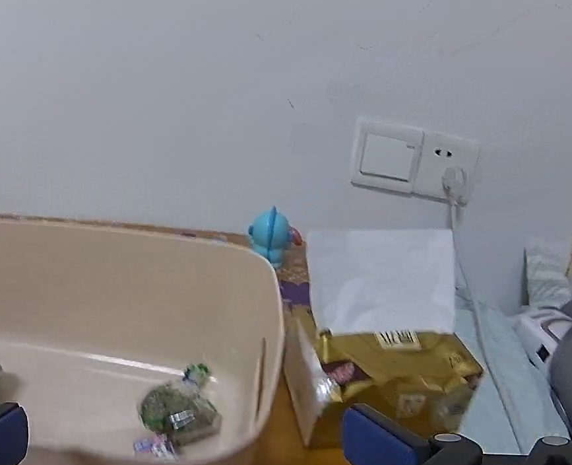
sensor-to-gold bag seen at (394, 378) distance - 32.1 cm.
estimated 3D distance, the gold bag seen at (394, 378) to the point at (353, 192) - 36.0 cm.
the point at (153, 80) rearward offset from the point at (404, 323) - 20.9 cm.
